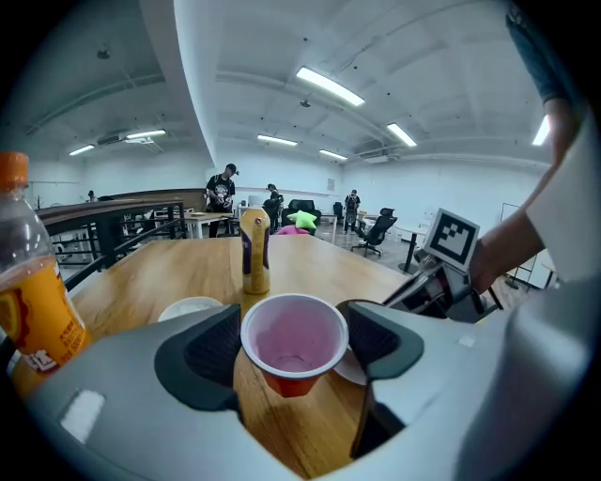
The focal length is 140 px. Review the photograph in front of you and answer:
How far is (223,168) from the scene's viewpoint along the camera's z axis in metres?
4.678

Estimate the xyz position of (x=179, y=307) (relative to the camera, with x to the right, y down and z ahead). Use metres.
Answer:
(-0.192, 0.115, 0.178)

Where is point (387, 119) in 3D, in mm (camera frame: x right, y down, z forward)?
(2610, -3423, 2957)

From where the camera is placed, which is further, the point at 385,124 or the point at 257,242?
the point at 385,124

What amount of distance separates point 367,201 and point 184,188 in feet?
23.747

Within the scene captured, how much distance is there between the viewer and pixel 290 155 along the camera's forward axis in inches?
217.97

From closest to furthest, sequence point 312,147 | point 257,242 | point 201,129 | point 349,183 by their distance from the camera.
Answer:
1. point 257,242
2. point 201,129
3. point 312,147
4. point 349,183

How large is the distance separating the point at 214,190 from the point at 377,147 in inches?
221.47

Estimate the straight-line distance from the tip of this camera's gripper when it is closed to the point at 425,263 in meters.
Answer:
0.186

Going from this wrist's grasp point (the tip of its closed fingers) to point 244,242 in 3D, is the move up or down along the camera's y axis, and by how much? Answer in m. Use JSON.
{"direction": "up", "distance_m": 0.043}

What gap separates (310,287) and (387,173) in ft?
20.009

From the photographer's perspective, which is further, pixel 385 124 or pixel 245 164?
pixel 245 164

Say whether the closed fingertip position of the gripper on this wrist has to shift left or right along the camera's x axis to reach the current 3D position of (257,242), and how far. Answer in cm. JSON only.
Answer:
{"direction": "left", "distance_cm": 9.0}

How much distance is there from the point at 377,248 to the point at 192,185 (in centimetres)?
646.9

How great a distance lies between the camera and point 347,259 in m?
0.576

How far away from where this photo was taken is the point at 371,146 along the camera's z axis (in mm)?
4528

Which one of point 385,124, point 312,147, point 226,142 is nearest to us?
point 385,124

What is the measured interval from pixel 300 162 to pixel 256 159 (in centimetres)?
186.9

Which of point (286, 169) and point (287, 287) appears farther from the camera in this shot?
point (286, 169)

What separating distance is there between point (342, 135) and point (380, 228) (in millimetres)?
3875

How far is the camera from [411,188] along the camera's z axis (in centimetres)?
393.9

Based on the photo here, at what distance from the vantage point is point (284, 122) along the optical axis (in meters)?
3.756

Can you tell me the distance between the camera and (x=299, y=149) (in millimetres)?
5380

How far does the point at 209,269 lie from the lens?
1.337 feet

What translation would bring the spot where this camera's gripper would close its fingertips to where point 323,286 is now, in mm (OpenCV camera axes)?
(64, 79, 261)

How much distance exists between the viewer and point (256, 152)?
4.990 meters

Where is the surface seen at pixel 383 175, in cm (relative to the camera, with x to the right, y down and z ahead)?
(340.5, -247.2, 479.8)
